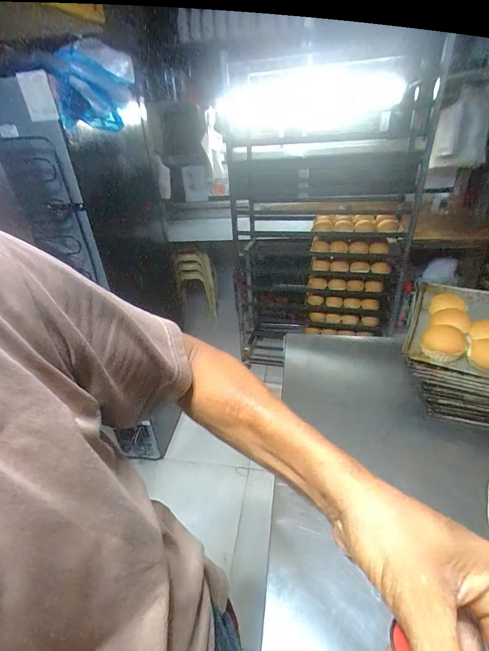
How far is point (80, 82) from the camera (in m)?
0.81
